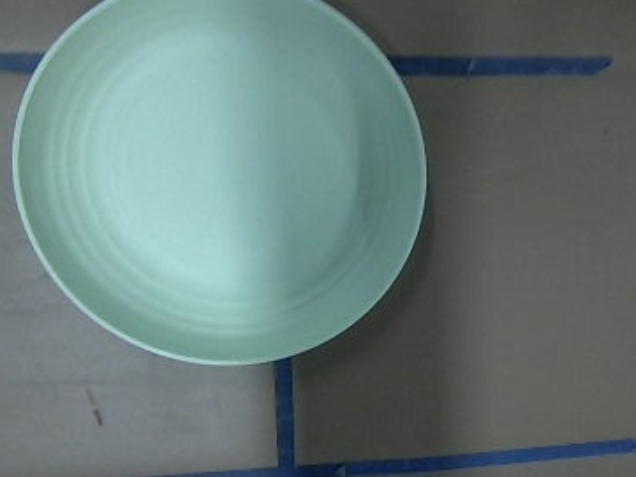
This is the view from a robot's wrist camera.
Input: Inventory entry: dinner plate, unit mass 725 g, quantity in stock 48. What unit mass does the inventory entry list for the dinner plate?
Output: The inventory entry lists a unit mass of 725 g.
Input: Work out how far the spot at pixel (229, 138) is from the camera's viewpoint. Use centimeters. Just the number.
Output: 43.6
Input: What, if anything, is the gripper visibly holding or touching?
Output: No gripper is visible in the photo, and nothing is seen being held.
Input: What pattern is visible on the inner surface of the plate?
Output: Faint concentric rings
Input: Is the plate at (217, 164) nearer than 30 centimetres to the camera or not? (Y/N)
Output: N
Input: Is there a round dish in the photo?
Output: Yes, there is a round dish in the photo.
